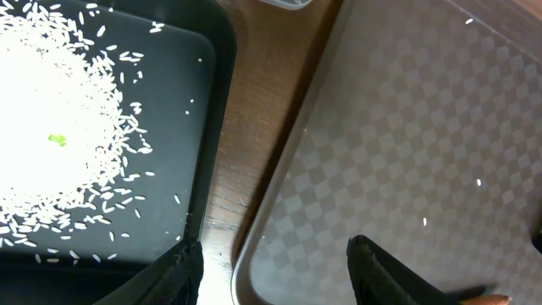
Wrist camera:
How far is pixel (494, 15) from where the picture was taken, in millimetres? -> 220 mm
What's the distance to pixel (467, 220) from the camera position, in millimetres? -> 245 mm
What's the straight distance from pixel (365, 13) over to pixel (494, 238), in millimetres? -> 237 mm
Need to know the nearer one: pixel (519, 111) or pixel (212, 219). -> pixel (212, 219)
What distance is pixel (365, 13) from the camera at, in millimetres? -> 198 mm
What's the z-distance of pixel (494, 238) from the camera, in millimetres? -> 255 mm
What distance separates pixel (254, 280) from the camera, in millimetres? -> 209 mm
